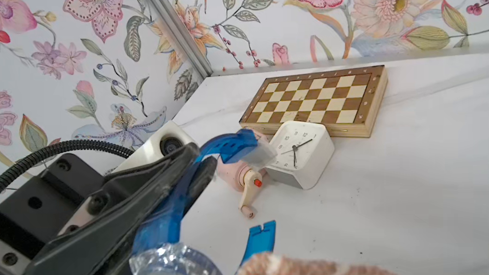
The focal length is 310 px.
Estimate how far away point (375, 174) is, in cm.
40.5
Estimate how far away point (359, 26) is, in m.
0.585
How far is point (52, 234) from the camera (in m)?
0.153
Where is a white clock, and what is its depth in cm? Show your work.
Position in the image: (301, 143)
Edges: (291, 185), (308, 122)
Size in pixels = sqrt((308 - 291)**2 + (185 - 122)**2) = 65 px
Actual size ~ 9.5 cm
Depth = focal length * actual size / size in pixels = 310 * 9.5 / 65 = 45.3 cm
